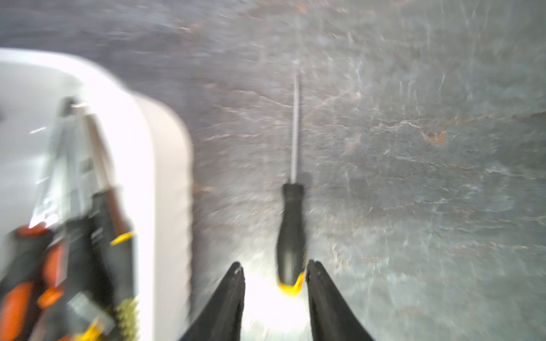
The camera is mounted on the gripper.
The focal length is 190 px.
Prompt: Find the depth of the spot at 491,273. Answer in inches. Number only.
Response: 6.5

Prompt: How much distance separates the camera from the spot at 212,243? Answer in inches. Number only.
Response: 7.5

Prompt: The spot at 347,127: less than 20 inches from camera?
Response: yes

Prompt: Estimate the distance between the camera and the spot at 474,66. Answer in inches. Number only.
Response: 7.2

